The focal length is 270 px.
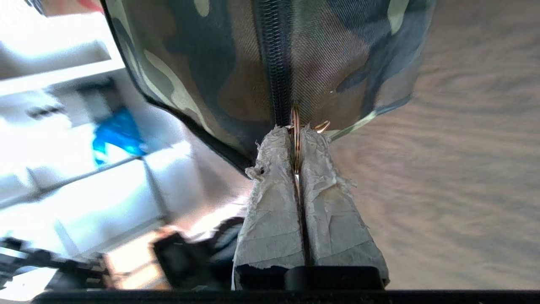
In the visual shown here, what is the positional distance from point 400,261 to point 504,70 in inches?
9.95

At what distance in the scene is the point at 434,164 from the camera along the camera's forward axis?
264 mm

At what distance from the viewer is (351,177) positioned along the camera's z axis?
36.0cm

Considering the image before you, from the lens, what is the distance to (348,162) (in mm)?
358

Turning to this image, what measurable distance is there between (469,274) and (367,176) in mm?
142

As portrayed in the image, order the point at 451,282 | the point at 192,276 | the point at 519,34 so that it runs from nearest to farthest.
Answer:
the point at 519,34, the point at 451,282, the point at 192,276

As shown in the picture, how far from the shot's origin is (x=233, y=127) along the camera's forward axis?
19.5 cm

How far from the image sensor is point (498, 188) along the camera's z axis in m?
0.23

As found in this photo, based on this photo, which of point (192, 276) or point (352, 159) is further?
point (192, 276)

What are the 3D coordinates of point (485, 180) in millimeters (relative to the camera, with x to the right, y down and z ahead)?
(185, 23, 232)

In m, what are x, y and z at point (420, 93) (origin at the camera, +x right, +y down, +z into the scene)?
(0.137, -0.055, 0.248)

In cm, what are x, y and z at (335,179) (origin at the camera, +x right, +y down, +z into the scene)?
(2.2, 0.9, 9.2)

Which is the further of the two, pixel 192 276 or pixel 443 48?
pixel 192 276

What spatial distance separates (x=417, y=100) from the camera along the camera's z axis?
0.25m

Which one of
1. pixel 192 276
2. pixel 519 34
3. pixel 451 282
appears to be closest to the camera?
pixel 519 34

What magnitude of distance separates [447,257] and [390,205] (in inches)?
3.06

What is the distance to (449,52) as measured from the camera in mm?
217

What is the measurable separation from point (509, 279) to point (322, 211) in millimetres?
281

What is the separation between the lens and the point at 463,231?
265 mm

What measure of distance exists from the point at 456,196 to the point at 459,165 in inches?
1.31

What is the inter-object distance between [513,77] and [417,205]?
153 mm

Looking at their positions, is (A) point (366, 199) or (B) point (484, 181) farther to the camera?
(A) point (366, 199)

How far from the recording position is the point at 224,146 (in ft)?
0.73
